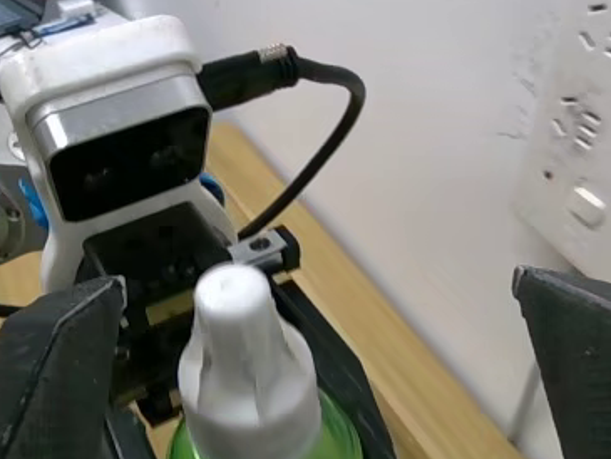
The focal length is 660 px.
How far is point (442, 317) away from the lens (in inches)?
19.50

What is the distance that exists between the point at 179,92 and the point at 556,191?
0.709 feet

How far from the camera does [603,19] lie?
10.31 inches

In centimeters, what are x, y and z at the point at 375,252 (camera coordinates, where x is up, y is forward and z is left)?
(-1.9, 55.5, -5.8)

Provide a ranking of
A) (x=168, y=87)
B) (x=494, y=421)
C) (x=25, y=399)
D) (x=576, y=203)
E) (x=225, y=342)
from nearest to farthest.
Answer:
(x=25, y=399)
(x=225, y=342)
(x=168, y=87)
(x=576, y=203)
(x=494, y=421)

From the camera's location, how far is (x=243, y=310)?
109mm

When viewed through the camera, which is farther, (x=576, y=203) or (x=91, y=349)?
(x=576, y=203)

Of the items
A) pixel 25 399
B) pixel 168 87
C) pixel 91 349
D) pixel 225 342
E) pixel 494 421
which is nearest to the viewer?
pixel 25 399

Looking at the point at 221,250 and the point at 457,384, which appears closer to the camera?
the point at 221,250

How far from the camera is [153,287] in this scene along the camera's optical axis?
18.2 centimetres

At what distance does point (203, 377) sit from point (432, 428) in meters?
0.339

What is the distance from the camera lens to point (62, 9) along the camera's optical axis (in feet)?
3.089

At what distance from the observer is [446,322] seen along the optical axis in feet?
1.621

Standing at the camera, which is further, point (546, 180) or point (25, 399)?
point (546, 180)

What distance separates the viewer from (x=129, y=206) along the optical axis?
0.181 meters

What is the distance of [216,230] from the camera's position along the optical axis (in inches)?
7.96

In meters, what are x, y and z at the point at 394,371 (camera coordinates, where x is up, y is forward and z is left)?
(-0.099, 0.462, -0.061)

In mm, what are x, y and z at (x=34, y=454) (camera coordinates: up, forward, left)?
(-23, 65, 28)

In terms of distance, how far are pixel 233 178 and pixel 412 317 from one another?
221mm

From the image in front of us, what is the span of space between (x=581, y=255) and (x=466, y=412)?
17.0cm

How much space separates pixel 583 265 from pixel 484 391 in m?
0.180

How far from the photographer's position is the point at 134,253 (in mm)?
185

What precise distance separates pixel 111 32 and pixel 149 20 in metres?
0.010
